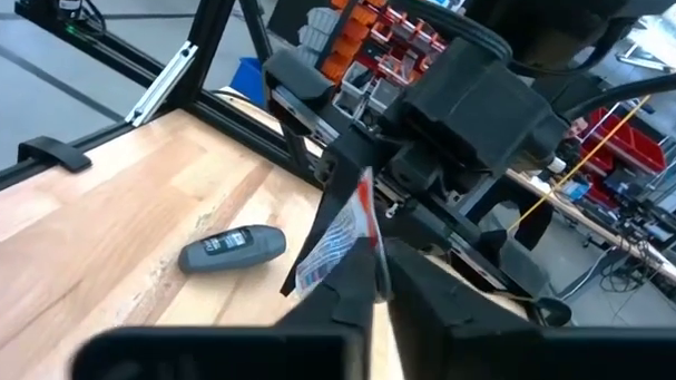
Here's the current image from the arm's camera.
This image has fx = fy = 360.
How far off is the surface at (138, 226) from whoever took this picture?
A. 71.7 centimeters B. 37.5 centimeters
B
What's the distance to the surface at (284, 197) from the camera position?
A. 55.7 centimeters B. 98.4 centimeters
A
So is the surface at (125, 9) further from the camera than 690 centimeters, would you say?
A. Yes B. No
B
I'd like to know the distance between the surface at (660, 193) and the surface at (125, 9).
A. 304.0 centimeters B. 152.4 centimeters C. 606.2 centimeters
C
